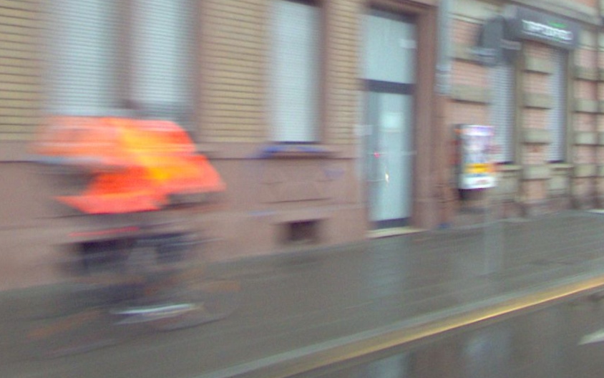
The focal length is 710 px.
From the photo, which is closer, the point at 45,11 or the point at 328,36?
the point at 45,11

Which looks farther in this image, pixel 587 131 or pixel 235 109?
pixel 587 131

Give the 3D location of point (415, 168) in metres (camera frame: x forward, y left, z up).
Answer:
(11.72, -1.81, 0.33)

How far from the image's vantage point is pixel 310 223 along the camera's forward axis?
32.4 feet

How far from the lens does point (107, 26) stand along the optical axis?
287 inches

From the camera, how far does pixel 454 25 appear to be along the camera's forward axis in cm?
1202

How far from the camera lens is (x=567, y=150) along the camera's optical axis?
15208mm

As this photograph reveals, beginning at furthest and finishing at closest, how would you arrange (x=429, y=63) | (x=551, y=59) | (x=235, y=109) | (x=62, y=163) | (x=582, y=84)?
(x=582, y=84) → (x=551, y=59) → (x=429, y=63) → (x=235, y=109) → (x=62, y=163)

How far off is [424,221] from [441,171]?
0.84 meters

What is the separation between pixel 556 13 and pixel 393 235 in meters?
6.47

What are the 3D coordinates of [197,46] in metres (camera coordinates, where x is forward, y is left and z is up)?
(8.07, 1.22, 1.59)

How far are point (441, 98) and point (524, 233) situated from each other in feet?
7.77

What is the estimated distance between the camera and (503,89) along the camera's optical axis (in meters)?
13.9

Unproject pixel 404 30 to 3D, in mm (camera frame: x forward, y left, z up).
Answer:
(11435, -1620, 2442)

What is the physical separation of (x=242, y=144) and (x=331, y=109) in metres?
1.74

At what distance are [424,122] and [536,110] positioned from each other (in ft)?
11.9

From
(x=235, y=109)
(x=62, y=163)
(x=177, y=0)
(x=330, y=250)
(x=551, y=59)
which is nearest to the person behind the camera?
(x=62, y=163)

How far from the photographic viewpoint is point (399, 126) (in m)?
11.4

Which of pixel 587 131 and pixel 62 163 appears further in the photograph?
pixel 587 131

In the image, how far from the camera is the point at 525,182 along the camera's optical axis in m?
14.1

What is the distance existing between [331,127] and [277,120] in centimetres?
88

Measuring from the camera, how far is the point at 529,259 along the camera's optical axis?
9.36m

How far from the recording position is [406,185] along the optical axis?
11.7 meters
